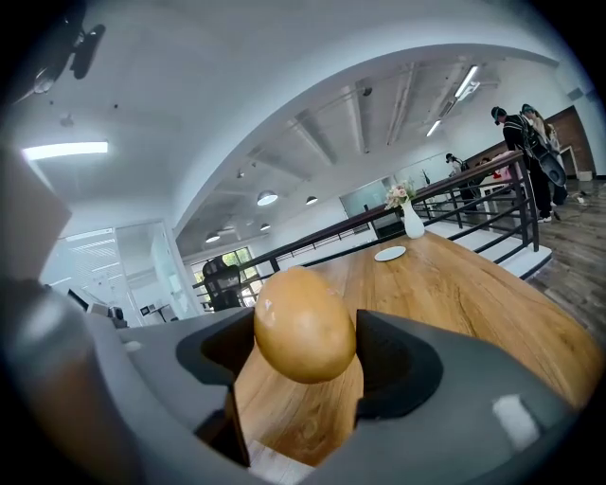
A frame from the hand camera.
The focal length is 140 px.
From the food at column 303, row 324 to the surface at column 219, row 266 it is 1.63 metres.
Measured from the camera, the farther of the surface at column 321, row 156 and the surface at column 343, row 112 is the surface at column 321, row 156.
Relative to the camera, the surface at column 267, row 177 sits at a depth of 4.77 metres.
The food at column 303, row 324 lies at roughly 0.07 metres from the camera.
The z-distance from the camera to the surface at column 335, row 214 is 6.12 metres.
The distance from the surface at column 321, row 156 to the surface at column 343, row 112 is 2.00 metres.
In the real scene, the surface at column 310, row 353 and the surface at column 335, row 214 are separated by 6.32 metres, point to point.
